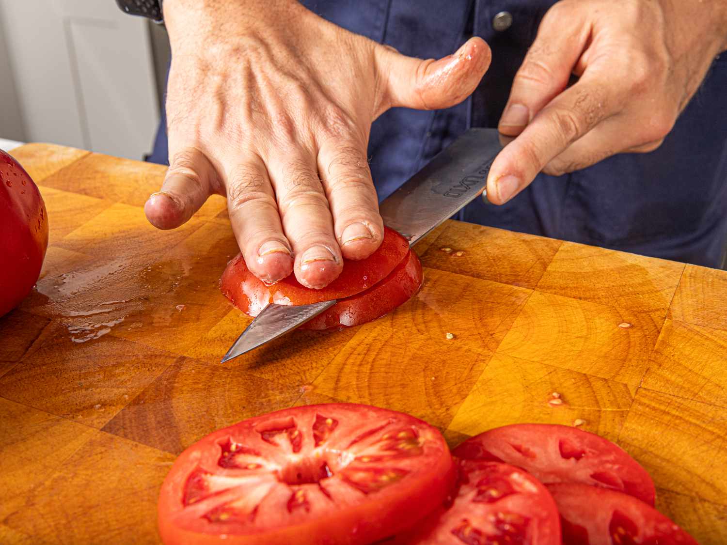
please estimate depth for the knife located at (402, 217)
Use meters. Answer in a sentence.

The distance between the lens and the knife located at (402, 217) is 0.468 m.

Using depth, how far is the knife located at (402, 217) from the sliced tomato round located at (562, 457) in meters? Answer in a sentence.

The direct distance between the knife located at (402, 217) and the sliced tomato round located at (562, 457) works out to 0.150 m.

